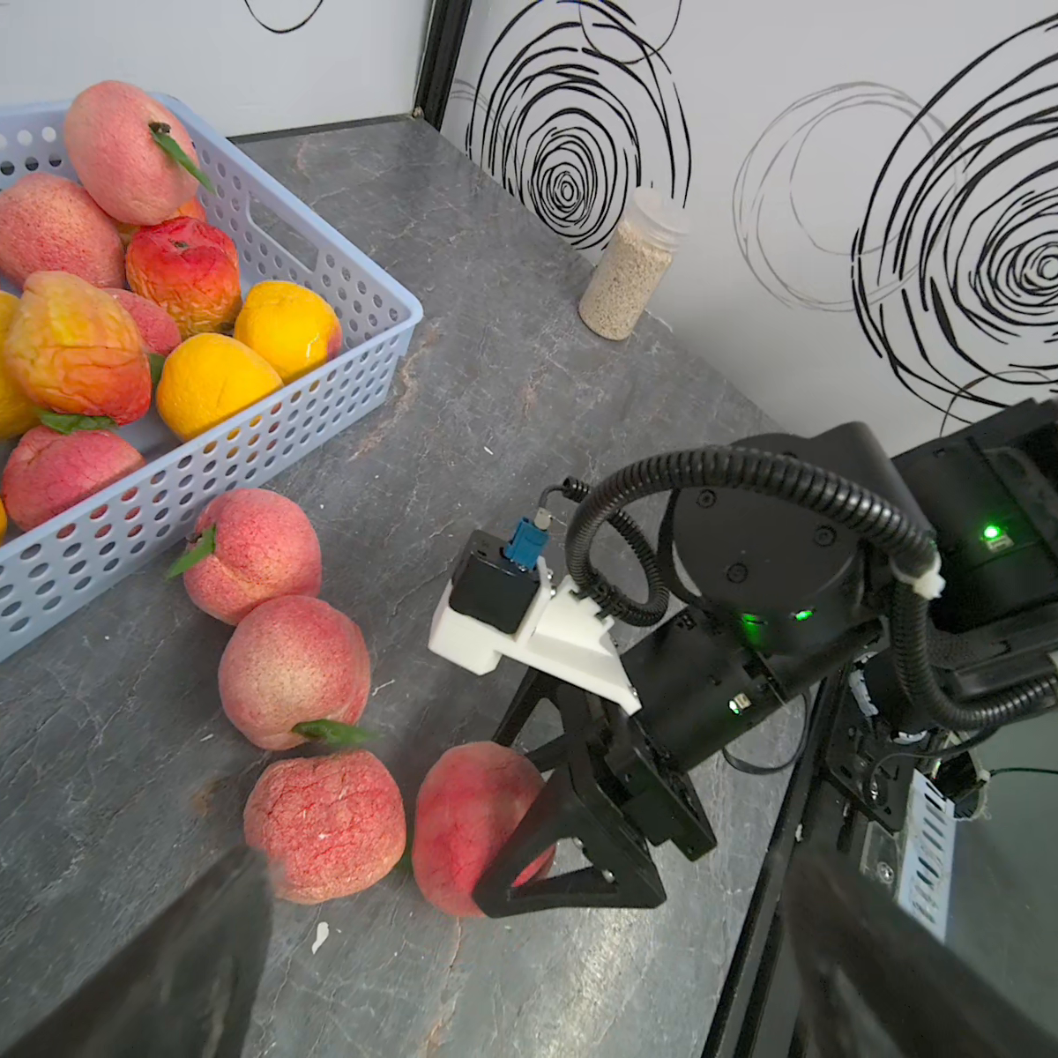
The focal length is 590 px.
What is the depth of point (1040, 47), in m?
0.480
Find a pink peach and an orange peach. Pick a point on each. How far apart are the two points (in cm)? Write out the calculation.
Pink peach: at (294, 663), depth ≈ 26.4 cm
Orange peach: at (76, 358), depth ≈ 27.9 cm
Offset across the image ≈ 17.1 cm
Depth offset = 27.9 - 26.4 = 1.5 cm
Straight-line distance = √(offset across the image² + depth offset²) = √(17.1² + 1.5²) = 17.2 cm
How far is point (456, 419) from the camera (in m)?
0.487
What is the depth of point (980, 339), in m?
0.591
